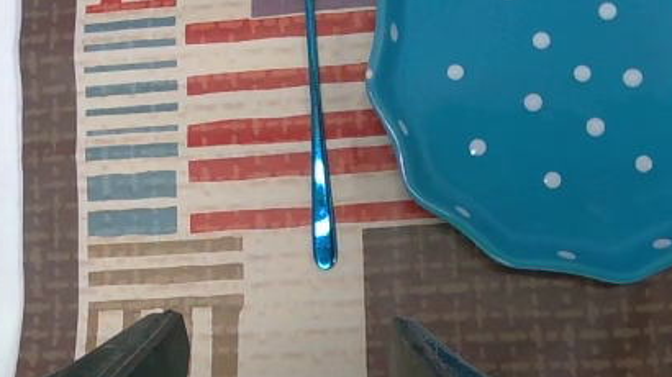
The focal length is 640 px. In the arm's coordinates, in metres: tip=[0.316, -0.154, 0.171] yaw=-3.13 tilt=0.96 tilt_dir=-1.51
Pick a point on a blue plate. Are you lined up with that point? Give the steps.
Blue plate: at (592, 69)
Spot straight below the gripper: (318, 312)
Gap right in the image ≈ 0.125 m
Gap up in the image ≈ 0.112 m
Image right, in the arm's axes = (cos(yaw), sin(yaw)) = (cos(-3.13), sin(-3.13)) = (-1.000, -0.012)
Image up, in the arm's axes = (-sin(yaw), cos(yaw)) = (0.012, -1.000)
Move = gap right × image right + gap up × image up = 0.125 × (-1.000, -0.012) + 0.112 × (0.012, -1.000) = (-0.124, -0.114) m
Goal = tip + move = (0.316, -0.154) + (-0.124, -0.114) = (0.192, -0.268) m
Length of the move = √((-0.124)² + (-0.114)²) = 0.168 m
Lined up (within 0.02 m)? 0.168 ≥ 0.02, so no
